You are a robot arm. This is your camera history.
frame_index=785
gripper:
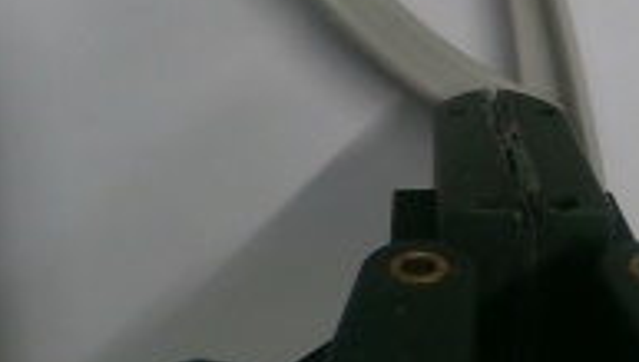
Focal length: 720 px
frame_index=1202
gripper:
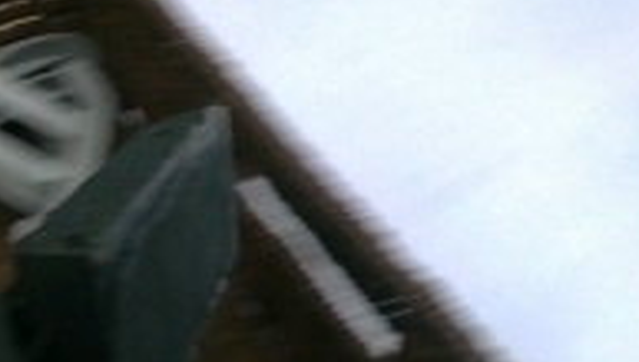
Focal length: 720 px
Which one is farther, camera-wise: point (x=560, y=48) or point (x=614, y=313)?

That's point (x=560, y=48).

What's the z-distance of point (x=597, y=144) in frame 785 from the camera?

That's 3.9 inches.

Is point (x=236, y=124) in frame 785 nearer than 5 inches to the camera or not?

Yes

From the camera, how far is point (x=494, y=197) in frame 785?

It's 2.9 inches away.

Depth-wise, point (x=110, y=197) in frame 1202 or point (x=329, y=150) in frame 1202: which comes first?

Point (x=110, y=197) in frame 1202, I think.

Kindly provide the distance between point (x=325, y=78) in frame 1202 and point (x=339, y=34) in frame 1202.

~1.4 inches

